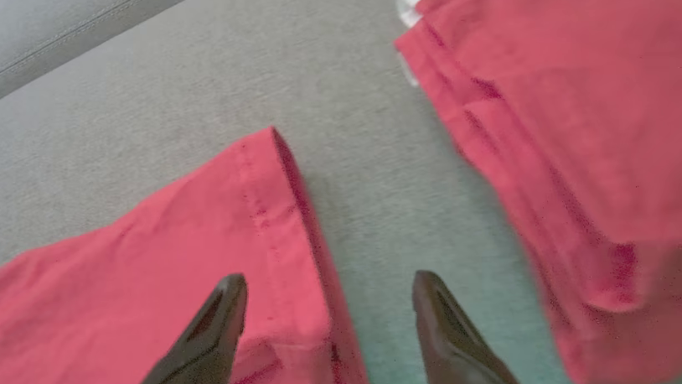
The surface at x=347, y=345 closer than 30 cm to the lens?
Yep.
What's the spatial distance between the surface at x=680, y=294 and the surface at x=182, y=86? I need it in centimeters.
25.1 cm.
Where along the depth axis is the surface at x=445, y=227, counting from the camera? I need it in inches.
6.2 in.
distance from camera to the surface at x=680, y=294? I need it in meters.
0.099 m.
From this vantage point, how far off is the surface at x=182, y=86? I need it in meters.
0.253 m.
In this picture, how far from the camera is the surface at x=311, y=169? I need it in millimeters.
189 mm.
